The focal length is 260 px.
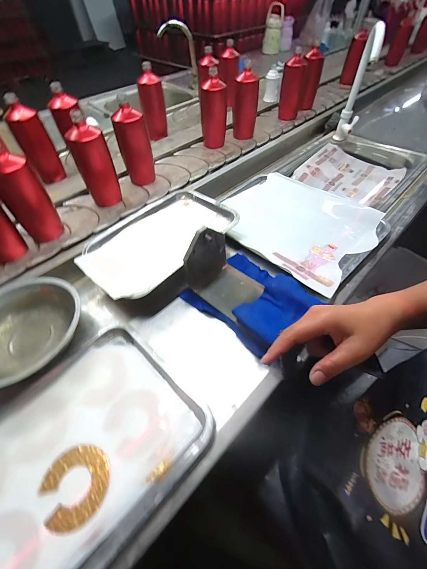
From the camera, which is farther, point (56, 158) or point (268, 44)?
point (268, 44)

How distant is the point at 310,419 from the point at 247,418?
8.9 cm

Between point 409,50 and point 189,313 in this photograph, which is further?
point 409,50

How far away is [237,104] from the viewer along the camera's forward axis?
0.895m

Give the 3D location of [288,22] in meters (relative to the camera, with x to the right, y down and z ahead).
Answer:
(0.521, -1.825, 1.792)

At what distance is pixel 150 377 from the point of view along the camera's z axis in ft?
1.324

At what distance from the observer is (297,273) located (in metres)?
0.507

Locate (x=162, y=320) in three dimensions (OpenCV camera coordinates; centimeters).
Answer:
(-9.4, 6.5, 47.3)

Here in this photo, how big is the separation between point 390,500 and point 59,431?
40.1cm

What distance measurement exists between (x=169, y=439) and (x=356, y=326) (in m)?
0.277

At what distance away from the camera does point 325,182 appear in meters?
0.835

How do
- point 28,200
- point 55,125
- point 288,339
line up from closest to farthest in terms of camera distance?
point 288,339, point 28,200, point 55,125

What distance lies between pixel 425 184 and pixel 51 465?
1.039m

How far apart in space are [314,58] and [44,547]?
58.37 inches

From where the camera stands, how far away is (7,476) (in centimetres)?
32.9

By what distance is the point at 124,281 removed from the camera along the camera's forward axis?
0.468m

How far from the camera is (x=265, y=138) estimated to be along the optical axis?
3.045 feet

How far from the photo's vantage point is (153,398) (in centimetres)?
38.4

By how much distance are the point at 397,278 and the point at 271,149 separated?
90.2cm

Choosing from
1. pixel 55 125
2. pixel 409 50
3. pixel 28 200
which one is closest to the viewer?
pixel 28 200

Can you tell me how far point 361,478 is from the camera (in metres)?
0.296

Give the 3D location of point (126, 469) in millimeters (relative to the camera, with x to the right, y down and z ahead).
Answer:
(-111, 236, 328)

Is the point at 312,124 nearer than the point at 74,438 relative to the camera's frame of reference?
No
